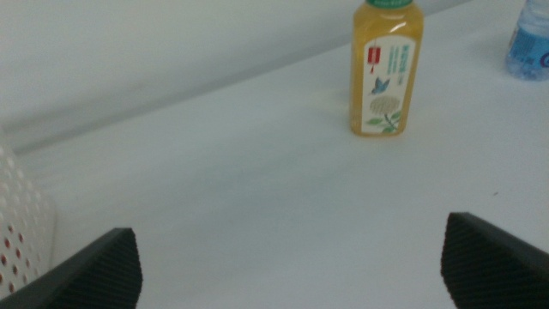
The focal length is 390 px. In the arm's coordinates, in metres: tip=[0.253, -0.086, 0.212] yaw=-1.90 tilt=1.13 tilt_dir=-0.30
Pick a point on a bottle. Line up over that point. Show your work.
Bottle: at (388, 21)
Where the gripper would land: below the picture
Error right in the picture ~ 0.092 m
Error up in the picture ~ 0.245 m
Picture right, in the arm's axes = (cos(yaw), sin(yaw)) = (cos(-1.90), sin(-1.90)) = (-0.323, -0.946)
Picture up, in the arm's axes = (-sin(yaw), cos(yaw)) = (0.946, -0.323)
Move = error right * picture right + error up * picture up = 0.092 * (-0.323, -0.946) + 0.245 * (0.946, -0.323) = (0.202, -0.166) m
Target = tip + move = (0.253, -0.086) + (0.202, -0.166) = (0.455, -0.252) m
Length of the move = sqrt(0.202**2 + (-0.166)**2) = 0.261 m
Lined up before moving (within 0.02 m)? 0.261 >= 0.02, so no
